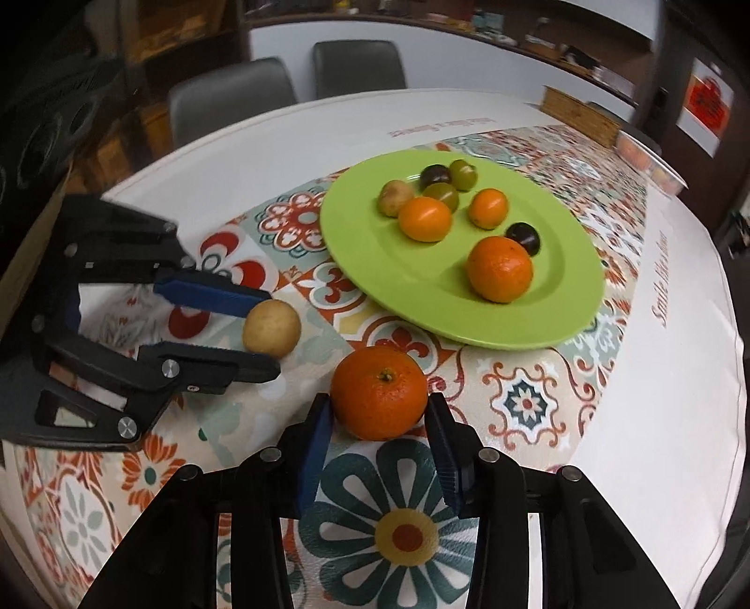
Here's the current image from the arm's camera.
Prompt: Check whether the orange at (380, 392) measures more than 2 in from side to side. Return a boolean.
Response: False

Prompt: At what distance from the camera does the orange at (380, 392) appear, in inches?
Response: 4.0 in

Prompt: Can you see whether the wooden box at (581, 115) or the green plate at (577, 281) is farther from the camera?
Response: The wooden box

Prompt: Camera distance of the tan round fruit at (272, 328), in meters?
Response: 0.117 m

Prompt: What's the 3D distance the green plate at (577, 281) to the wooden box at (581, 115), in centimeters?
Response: 82.2 cm

